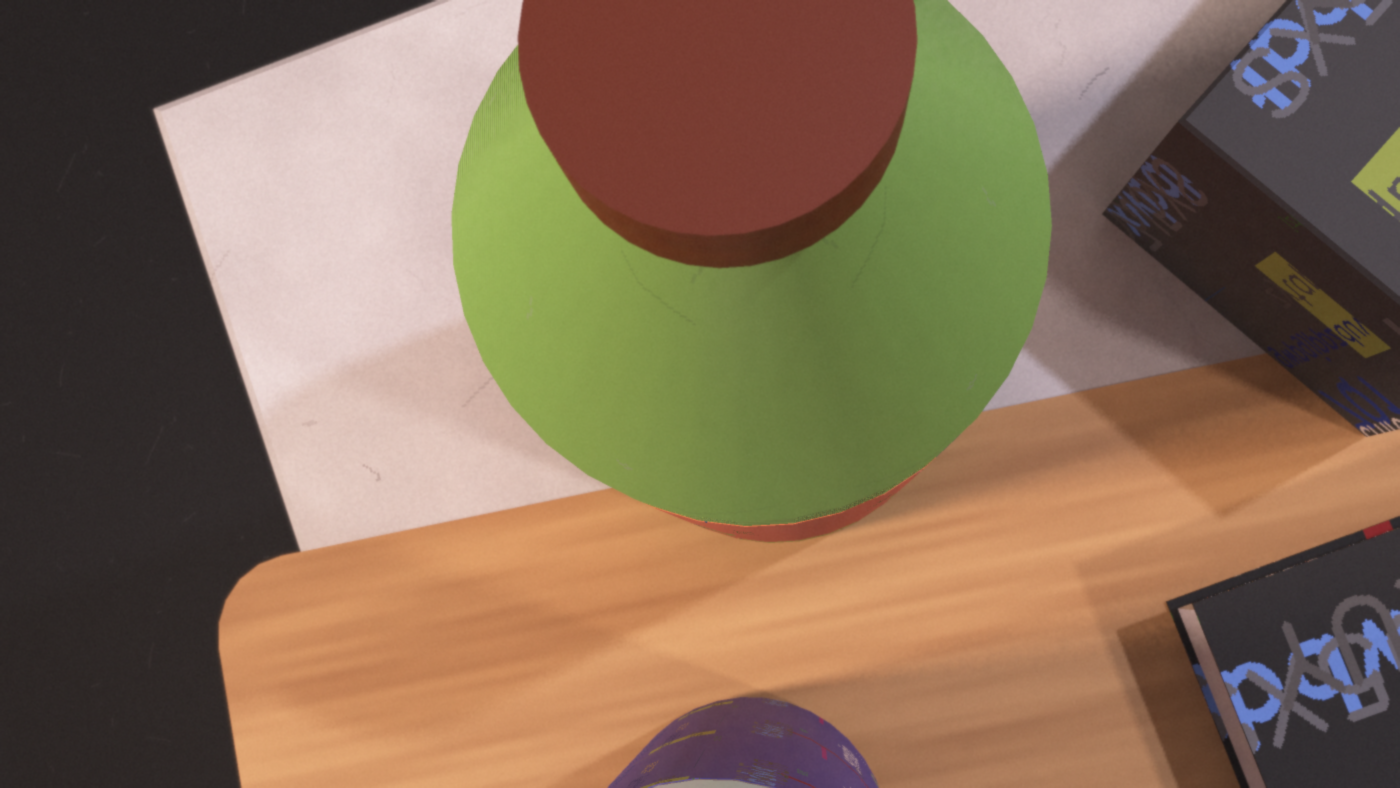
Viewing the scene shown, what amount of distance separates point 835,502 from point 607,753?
0.158 metres

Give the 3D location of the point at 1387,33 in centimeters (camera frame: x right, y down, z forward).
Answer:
(10.9, -5.7, 25.7)

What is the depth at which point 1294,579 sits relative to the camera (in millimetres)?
294

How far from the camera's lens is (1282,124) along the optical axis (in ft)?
0.841

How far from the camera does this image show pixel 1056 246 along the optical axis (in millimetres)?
326

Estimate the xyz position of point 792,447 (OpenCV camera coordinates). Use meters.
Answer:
(0.010, 0.006, 0.167)

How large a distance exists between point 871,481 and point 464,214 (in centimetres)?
5.4

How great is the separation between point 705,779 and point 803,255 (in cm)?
7.7

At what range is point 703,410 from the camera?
16.2cm

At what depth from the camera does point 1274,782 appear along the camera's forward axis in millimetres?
290

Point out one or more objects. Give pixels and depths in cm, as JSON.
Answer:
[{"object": "bottle", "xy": [745, 184], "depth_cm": 12.0}]

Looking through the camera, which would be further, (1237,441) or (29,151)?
(29,151)

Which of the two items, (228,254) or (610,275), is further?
(228,254)

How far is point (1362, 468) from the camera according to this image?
31.7cm

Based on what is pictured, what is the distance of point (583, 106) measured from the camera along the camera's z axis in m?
0.121

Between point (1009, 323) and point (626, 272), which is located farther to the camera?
point (1009, 323)

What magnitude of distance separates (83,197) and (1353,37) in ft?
3.650

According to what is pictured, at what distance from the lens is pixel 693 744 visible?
0.770ft
